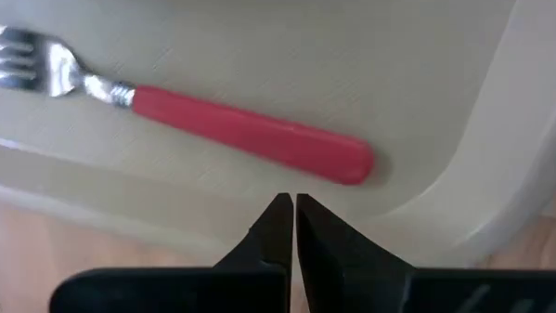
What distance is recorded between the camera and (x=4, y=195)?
0.562ft

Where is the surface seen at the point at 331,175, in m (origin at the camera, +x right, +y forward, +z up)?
(0.021, 0.117, -0.007)

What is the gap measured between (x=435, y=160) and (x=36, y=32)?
0.177 m

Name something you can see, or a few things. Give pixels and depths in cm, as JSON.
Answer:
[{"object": "fork", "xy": [253, 136], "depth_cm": 11.9}]

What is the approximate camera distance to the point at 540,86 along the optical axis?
102 millimetres

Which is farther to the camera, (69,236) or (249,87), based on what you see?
(69,236)

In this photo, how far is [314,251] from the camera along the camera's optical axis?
7.8cm

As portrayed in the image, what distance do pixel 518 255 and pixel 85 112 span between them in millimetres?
202

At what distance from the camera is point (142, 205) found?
152 mm

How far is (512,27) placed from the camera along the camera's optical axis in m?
0.098

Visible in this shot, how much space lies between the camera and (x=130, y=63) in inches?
5.00

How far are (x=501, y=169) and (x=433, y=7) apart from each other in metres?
0.064

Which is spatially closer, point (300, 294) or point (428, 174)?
point (428, 174)

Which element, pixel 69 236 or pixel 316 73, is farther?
pixel 69 236

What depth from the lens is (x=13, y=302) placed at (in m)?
0.210

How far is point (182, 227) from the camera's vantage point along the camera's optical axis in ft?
0.498

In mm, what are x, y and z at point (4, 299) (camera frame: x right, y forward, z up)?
(-197, 211, -103)

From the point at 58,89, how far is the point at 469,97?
173 millimetres
